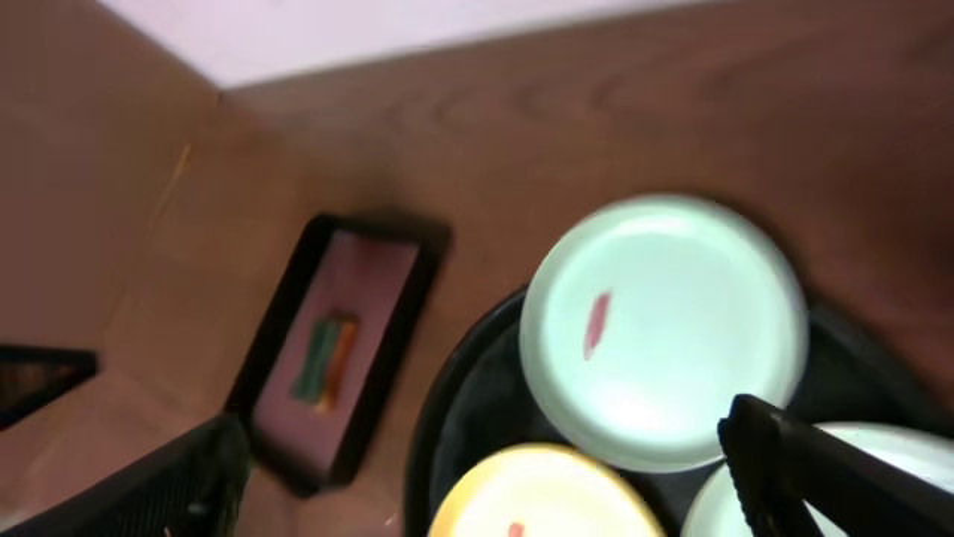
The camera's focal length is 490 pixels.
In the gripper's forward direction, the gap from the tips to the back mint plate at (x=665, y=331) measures 22.0 centimetres.
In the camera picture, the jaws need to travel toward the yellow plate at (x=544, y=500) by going down.
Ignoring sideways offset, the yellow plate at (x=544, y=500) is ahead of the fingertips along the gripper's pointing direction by 17.9 centimetres.
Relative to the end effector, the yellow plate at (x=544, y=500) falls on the right.
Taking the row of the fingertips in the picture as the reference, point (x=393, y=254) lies above it.
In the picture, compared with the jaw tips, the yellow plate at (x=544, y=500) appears lower.
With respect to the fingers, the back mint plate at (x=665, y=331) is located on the right.
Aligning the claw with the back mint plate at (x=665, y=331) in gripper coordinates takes 13.5 centimetres to the right and 11.2 centimetres down.
